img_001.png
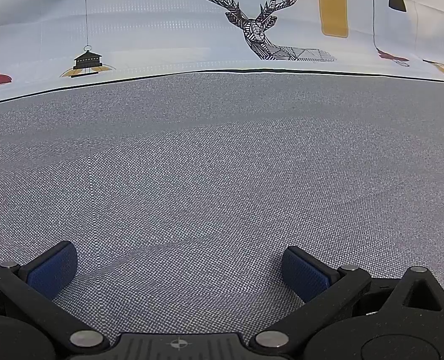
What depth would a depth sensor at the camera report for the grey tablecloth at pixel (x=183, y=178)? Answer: 0.202 m.
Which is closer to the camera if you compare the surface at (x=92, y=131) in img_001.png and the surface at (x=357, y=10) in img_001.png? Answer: The surface at (x=92, y=131) in img_001.png.
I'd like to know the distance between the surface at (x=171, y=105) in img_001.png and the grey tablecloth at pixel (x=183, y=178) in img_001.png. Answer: 0.098 m.
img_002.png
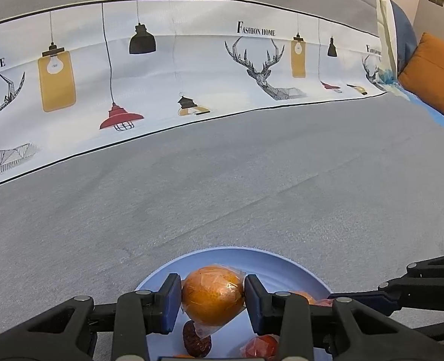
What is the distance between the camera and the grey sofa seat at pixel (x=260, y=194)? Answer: 0.369 m.
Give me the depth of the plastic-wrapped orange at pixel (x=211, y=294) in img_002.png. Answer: 0.133 m.
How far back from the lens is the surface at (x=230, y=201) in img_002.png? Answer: 0.350 m.
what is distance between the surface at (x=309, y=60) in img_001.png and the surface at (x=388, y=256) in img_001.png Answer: 0.311 m.
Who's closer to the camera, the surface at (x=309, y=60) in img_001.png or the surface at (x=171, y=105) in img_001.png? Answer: The surface at (x=171, y=105) in img_001.png.
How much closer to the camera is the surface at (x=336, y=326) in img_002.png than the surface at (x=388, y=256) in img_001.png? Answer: 0.086 m.
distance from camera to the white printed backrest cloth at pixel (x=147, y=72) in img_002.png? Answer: 0.507 m.
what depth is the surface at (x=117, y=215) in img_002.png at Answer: 0.309 m.
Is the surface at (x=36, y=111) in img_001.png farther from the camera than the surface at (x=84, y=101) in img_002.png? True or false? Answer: False.
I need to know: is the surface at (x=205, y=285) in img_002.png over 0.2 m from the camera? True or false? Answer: False.
